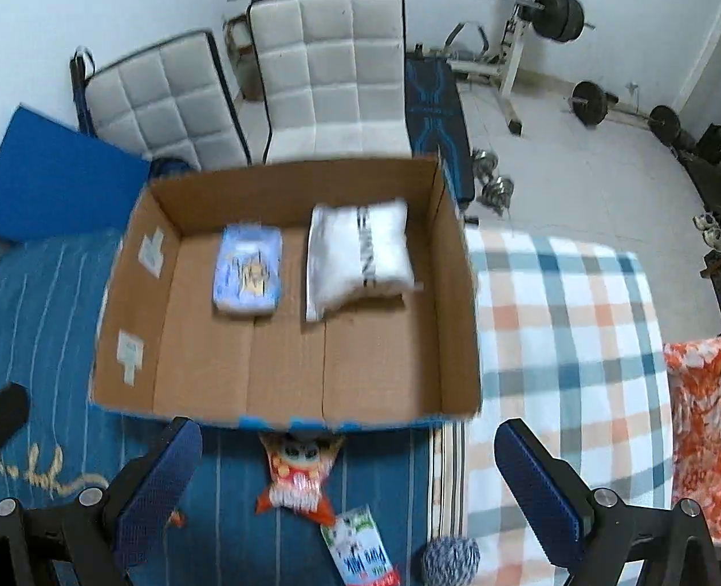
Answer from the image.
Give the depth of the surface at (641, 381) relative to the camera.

Maybe 33.2 cm.

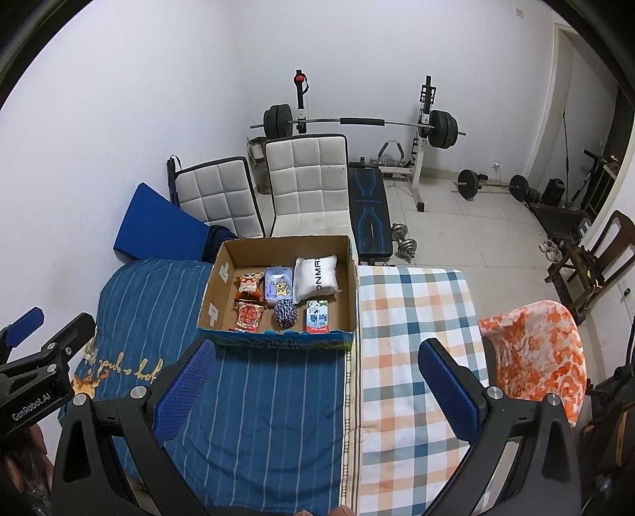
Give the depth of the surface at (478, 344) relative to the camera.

Maybe 48.9 cm.

